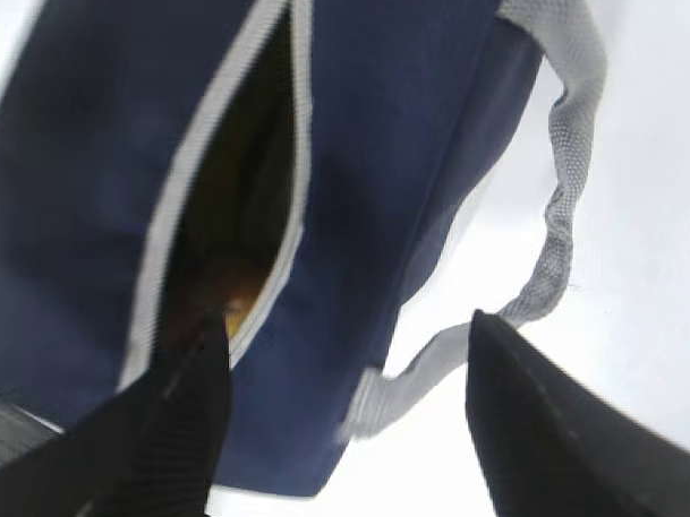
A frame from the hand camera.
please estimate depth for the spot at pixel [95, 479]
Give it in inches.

2.6

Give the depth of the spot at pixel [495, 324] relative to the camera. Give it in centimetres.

11.1

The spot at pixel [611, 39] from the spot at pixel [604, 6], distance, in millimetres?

19

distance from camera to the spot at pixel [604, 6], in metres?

0.316

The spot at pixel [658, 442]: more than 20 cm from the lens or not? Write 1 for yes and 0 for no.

0

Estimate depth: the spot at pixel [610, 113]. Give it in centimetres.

32.3

